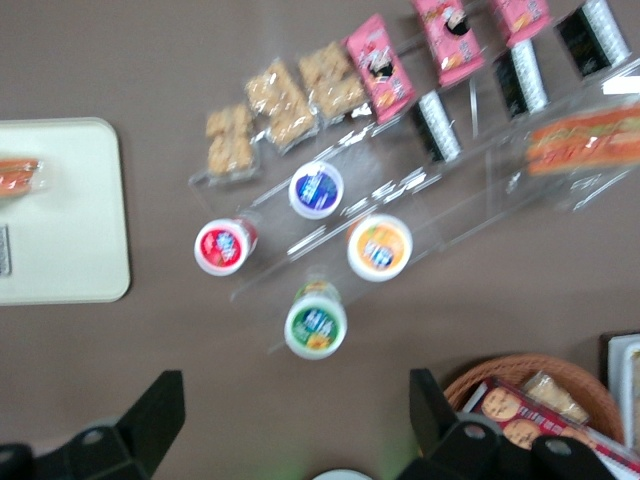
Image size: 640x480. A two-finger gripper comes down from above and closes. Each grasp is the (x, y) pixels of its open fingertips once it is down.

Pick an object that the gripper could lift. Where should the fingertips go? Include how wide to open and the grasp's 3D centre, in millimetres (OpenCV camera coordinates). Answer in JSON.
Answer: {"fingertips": [[277, 315], [354, 322]], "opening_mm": 76, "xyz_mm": [-8, 77, 379]}

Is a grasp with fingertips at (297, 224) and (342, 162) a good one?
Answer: Yes

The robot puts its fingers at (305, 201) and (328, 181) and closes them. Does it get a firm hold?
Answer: No

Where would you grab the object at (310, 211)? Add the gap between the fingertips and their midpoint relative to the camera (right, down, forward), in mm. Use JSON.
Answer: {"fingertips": [[292, 215], [341, 165]], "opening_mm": 77, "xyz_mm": [-8, -55, 426]}

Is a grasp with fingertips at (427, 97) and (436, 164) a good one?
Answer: No

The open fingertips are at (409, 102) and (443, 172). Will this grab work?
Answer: Yes

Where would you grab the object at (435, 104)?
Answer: [[399, 126], [464, 136]]

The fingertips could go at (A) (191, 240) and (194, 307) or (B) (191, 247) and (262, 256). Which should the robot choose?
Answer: B

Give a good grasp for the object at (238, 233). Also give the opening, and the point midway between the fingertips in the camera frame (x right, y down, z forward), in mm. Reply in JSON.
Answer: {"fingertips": [[212, 213], [242, 276]], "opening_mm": 78, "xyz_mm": [-108, 5, 432]}

